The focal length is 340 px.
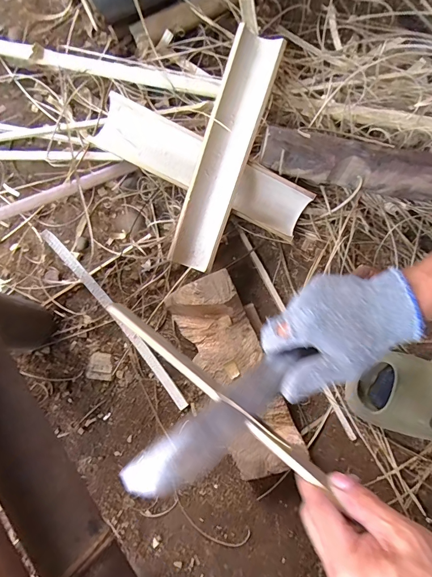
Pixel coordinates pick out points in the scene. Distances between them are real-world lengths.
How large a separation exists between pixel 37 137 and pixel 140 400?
0.48 meters

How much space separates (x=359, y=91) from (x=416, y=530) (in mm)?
603

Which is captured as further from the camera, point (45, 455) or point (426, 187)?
point (426, 187)

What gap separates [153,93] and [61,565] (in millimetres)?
659

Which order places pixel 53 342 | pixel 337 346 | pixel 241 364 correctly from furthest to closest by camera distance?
pixel 53 342 → pixel 241 364 → pixel 337 346

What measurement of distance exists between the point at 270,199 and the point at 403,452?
1.414 ft

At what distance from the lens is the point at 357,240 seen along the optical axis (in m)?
0.57

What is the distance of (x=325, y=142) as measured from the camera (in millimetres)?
483

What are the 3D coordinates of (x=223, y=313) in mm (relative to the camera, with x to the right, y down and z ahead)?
(11, 38, 507)

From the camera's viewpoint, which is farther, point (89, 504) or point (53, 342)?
point (53, 342)

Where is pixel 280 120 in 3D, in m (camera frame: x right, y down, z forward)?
(0.104, -0.267, 0.539)

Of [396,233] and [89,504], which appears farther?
[396,233]

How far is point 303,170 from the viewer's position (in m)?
0.50

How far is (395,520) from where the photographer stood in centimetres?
22.8

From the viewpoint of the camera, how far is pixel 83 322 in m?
0.55

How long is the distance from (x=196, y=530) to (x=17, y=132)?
690 millimetres

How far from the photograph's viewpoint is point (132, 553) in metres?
0.49

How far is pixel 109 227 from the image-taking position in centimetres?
56.2

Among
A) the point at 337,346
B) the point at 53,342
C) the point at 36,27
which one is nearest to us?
the point at 337,346

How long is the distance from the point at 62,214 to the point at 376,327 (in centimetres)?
51.3

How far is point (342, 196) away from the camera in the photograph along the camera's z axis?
562 mm

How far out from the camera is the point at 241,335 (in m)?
0.50

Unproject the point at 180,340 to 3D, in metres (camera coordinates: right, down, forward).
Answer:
(-0.057, 0.083, 0.541)
